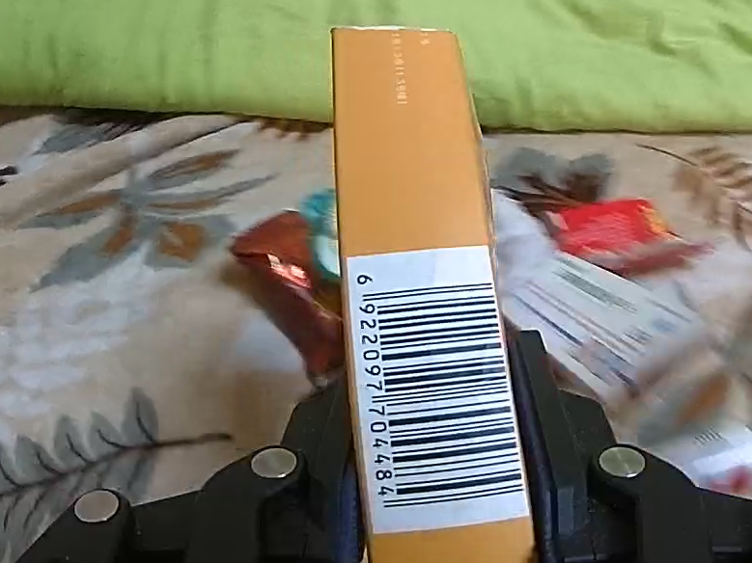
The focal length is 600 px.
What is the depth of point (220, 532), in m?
0.06
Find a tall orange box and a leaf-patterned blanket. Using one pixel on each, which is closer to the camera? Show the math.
Tall orange box: pixel (438, 447), depth ≈ 7.9 cm
Leaf-patterned blanket: pixel (36, 321), depth ≈ 25.4 cm
Comparison: 7.9 < 25.4
Closer: tall orange box
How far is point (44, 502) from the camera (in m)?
0.18
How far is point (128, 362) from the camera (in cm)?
24.0
